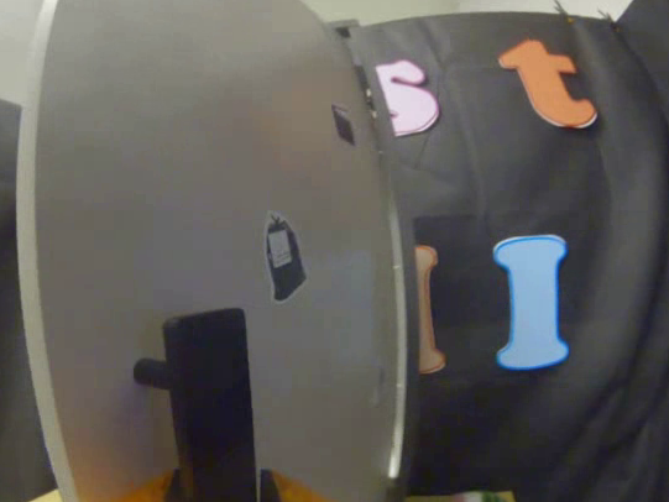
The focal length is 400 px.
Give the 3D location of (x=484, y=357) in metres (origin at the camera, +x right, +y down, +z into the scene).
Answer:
(0.300, 0.217, 0.726)

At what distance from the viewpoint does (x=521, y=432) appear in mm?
670

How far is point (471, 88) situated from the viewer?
736 mm

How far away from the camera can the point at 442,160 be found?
2.540 feet

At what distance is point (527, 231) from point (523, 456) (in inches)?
19.36

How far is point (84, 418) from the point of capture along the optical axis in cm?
9.3

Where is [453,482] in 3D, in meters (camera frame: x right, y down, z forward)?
(0.293, 0.534, 0.709)

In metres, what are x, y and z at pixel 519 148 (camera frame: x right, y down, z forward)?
(0.365, -0.232, 0.699)

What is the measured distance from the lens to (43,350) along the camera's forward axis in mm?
87

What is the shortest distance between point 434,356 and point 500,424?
213 mm

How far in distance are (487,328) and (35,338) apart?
0.76 m

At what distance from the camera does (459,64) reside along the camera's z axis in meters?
0.74

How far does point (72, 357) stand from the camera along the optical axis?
0.311 ft

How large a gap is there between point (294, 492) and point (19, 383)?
962 mm

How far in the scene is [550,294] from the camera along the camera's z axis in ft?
2.21

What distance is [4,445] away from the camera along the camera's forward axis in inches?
23.37

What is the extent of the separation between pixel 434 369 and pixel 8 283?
0.99 meters

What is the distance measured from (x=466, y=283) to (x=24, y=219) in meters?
0.75
